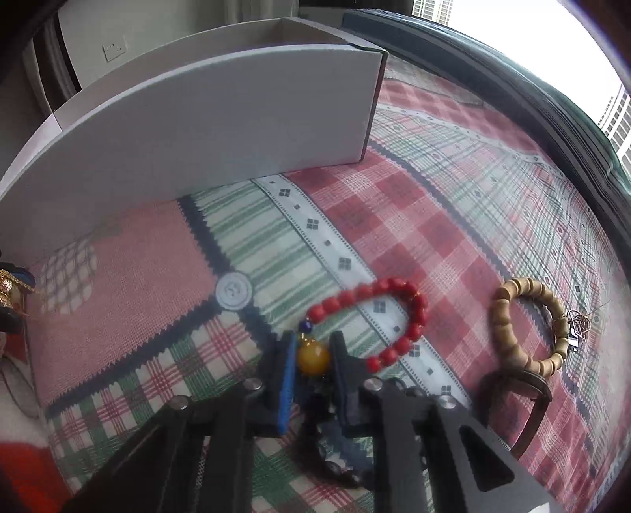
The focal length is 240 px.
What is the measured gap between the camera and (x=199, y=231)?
15.2 cm

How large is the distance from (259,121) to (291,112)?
0.022 m

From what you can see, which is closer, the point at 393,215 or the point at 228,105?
the point at 228,105

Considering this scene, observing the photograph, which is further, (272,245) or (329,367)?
(272,245)

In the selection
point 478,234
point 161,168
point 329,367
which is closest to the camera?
point 329,367

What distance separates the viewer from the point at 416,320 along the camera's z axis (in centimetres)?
13.0

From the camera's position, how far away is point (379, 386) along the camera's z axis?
7.4 centimetres

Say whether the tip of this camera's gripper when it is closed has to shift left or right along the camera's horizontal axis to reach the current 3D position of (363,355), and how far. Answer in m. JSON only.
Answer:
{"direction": "right", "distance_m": 0.027}

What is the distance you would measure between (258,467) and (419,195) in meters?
0.213

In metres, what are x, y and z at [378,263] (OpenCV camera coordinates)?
(0.042, -0.006, 0.146)

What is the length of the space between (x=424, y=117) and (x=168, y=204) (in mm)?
298

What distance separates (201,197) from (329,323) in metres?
0.132

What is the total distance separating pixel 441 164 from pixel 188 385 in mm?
267

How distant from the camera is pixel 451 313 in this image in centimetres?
13.3

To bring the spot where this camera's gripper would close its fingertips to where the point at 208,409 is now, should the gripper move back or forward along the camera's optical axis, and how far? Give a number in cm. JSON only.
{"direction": "back", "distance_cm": 6.5}

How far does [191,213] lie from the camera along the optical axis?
159 mm

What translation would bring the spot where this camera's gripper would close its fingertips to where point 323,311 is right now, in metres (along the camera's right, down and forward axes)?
(0.006, -0.015, 0.002)

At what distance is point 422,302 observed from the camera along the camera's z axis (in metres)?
0.131

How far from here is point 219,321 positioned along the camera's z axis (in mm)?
130

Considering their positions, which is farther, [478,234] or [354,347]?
[478,234]

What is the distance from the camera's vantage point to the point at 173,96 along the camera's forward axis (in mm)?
94

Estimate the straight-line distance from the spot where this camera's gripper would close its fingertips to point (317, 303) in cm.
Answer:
2.0

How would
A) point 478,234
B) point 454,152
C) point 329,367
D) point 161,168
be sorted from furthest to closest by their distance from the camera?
1. point 454,152
2. point 478,234
3. point 161,168
4. point 329,367

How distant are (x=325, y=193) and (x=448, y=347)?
0.132m

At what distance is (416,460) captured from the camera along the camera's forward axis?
0.041 metres

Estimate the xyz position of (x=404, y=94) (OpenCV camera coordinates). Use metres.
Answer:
(0.134, -0.255, 0.259)

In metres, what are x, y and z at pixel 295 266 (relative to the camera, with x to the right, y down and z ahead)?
(-0.009, -0.004, 0.144)
